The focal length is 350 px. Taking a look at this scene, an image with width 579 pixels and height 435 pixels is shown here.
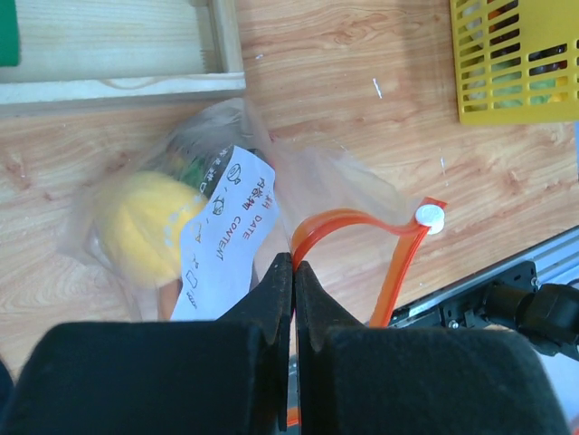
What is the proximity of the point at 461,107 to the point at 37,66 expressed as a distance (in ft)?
1.609

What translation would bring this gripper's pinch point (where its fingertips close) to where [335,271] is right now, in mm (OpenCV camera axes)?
(52, 46, 304)

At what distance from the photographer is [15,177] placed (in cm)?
32.1

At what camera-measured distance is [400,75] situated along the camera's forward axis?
1.507ft

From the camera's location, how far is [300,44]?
407 millimetres

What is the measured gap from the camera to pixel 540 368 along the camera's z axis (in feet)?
0.109

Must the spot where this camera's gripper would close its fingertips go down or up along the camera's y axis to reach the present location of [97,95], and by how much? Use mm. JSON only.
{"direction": "up", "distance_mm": 123}

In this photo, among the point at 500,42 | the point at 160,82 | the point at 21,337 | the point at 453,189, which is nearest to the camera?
the point at 160,82

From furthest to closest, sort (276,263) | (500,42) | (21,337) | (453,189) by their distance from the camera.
(453,189)
(500,42)
(21,337)
(276,263)

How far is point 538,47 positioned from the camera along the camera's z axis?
0.363m

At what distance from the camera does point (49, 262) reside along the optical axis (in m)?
0.337

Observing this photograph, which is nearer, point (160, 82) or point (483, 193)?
point (160, 82)

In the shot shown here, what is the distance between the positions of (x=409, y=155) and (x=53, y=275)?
436 millimetres

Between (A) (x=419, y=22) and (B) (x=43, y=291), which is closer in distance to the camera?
(B) (x=43, y=291)

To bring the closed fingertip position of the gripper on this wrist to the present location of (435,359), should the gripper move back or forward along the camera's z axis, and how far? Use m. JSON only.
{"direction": "back", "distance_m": 0.117}

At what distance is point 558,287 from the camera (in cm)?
44.7

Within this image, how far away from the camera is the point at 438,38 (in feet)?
1.558

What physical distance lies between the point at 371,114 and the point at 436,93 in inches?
4.35

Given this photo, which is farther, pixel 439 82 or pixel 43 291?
pixel 439 82

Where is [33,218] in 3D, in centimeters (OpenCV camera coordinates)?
(-24.7, -0.2, 32.9)

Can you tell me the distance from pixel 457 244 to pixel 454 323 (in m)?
0.119

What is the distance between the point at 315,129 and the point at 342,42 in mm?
111

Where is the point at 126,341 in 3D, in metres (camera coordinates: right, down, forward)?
(-0.016, 0.011, 0.033)

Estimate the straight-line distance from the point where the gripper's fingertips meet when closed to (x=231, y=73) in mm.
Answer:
247

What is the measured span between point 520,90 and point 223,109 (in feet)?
1.091

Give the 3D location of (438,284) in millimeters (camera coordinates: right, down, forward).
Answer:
(211, 93, 518)

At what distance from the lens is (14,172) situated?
321 millimetres
